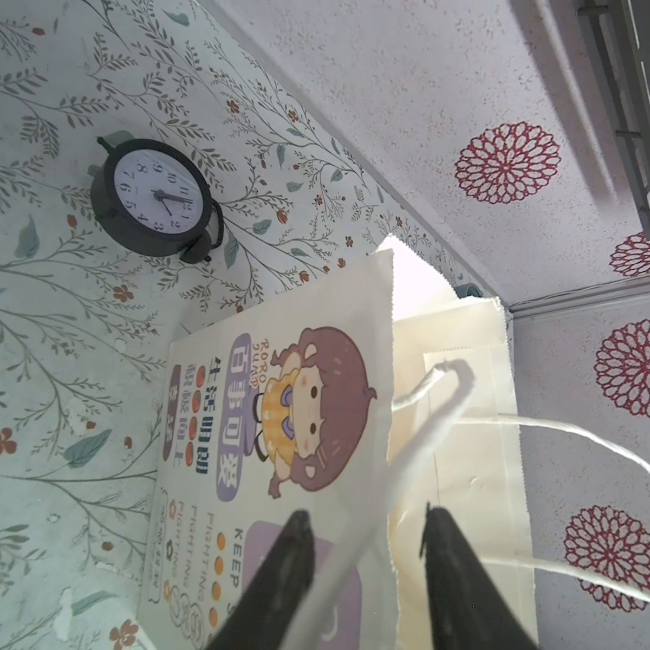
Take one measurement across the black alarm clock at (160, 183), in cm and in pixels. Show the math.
Physical span ≈ 9.5 cm
Edge pixels: (151, 255), (166, 144)
Apparent span = √((166 - 151)² + (255 - 144)²) = 112 px
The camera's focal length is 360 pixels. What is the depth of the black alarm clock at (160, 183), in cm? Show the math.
Distance = focal length × physical span / apparent span = 360 × 9.5 / 112 = 30.5 cm
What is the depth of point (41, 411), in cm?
26.3
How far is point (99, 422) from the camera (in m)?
0.287
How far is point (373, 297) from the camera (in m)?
0.159
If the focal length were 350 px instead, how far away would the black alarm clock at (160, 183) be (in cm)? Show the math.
Distance = focal length × physical span / apparent span = 350 × 9.5 / 112 = 29.7 cm
